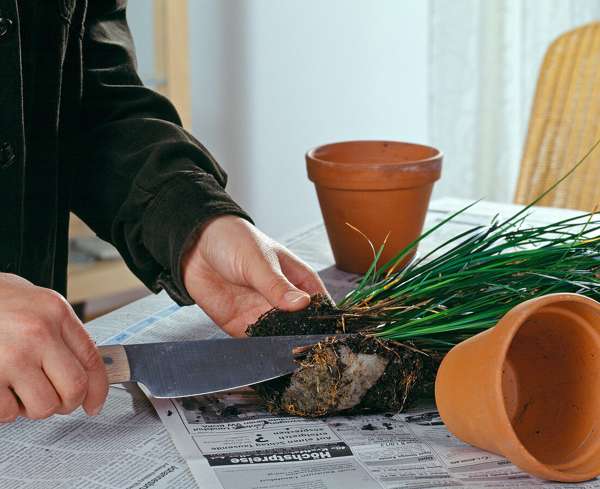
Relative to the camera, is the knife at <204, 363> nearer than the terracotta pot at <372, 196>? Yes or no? yes
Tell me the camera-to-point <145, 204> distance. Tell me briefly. Close to 0.801 m.
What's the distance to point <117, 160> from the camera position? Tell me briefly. About 0.831 m.
